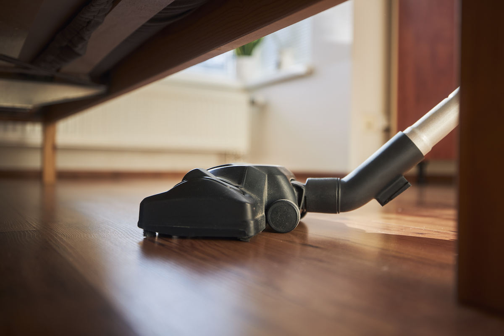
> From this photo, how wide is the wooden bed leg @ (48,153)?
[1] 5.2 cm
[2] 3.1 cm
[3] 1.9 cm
1
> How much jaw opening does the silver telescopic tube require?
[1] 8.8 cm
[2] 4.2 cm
2
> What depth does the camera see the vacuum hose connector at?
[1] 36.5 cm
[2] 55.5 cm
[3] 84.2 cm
3
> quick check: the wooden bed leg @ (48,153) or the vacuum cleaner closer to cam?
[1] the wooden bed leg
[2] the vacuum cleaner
2
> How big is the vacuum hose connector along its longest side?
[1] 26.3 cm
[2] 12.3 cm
1
